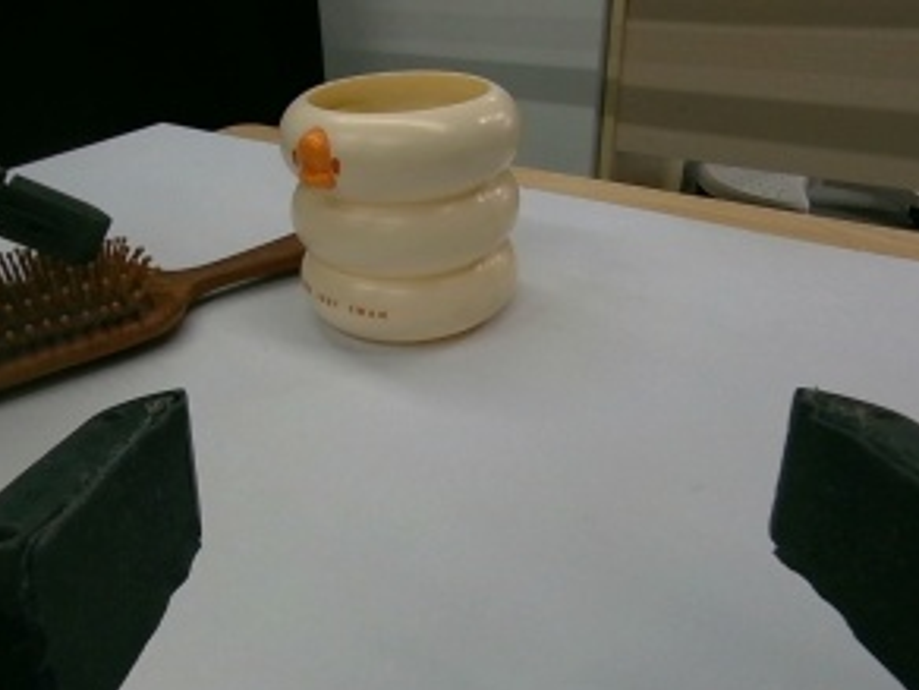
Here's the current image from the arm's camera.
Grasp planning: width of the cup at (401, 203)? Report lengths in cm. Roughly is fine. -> 9 cm.
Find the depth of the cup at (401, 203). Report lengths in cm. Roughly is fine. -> 27 cm.
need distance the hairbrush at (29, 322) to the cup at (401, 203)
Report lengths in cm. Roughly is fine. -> 17 cm.
